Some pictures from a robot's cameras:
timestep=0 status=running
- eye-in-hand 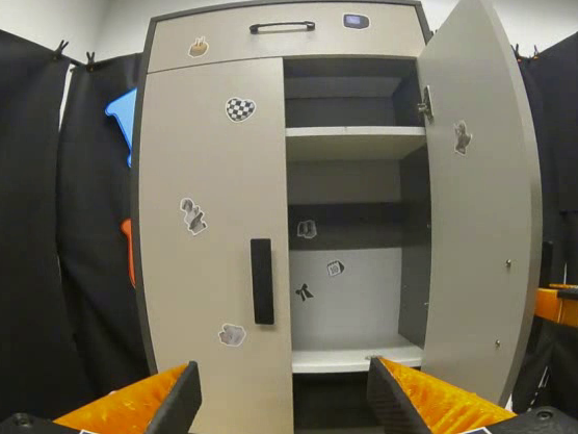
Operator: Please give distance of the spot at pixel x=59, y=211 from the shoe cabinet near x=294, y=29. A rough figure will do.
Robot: Around 101 cm, point to point.
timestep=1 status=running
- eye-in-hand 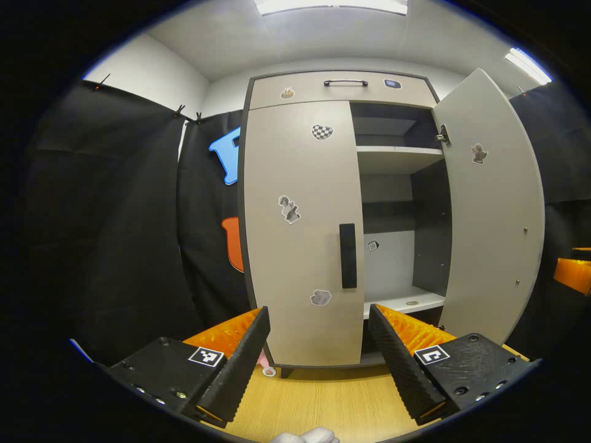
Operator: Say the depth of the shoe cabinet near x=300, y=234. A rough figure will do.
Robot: I'd say 41 cm.
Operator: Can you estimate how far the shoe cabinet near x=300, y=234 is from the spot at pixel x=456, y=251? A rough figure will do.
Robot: I get 37 cm.
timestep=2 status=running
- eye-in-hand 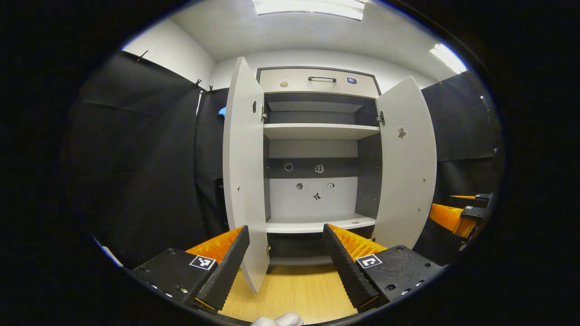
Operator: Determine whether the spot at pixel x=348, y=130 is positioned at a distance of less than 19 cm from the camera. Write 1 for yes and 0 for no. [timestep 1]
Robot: 0
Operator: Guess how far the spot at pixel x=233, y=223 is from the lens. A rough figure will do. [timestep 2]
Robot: Maybe 23 cm.
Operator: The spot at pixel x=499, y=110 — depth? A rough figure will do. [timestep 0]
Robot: Somewhere near 26 cm.
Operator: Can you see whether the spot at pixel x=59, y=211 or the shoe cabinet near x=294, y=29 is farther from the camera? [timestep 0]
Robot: The spot at pixel x=59, y=211 is farther.
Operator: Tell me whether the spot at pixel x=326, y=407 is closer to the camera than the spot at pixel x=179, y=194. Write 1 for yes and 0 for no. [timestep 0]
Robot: 0
